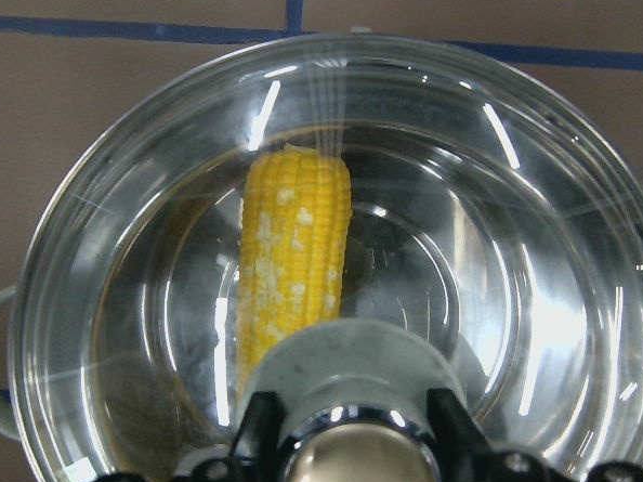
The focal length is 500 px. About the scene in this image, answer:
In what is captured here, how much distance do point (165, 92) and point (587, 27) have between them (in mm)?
249

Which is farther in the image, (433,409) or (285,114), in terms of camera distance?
(285,114)

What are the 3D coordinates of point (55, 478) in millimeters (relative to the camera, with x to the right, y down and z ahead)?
(-103, 92, 193)

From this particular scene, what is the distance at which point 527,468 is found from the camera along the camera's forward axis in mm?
108

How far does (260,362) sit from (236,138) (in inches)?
3.55

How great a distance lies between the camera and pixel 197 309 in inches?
10.55

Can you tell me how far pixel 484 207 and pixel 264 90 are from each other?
125 mm

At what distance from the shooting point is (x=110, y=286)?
20.5cm

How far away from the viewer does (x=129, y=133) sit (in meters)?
0.18

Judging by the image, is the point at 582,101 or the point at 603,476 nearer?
the point at 603,476

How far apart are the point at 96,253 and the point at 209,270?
7.8 centimetres

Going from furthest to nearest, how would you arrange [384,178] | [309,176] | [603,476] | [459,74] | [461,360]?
[461,360] → [384,178] → [309,176] → [459,74] → [603,476]

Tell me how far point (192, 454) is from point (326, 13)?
0.816 feet

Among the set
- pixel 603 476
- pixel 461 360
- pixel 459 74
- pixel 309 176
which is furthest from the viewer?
pixel 461 360

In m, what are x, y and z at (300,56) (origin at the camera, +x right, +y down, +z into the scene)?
(-0.008, -0.068, 0.186)

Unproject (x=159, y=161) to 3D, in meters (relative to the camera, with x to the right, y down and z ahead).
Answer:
(-0.062, -0.030, 0.192)

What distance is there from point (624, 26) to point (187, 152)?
0.868ft

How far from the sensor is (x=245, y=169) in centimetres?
21.8

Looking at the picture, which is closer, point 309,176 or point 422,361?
point 422,361

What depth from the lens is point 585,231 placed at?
203mm

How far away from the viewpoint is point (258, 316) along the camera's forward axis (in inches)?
8.99

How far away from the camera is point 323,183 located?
0.710 ft

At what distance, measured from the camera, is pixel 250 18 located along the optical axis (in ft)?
0.96
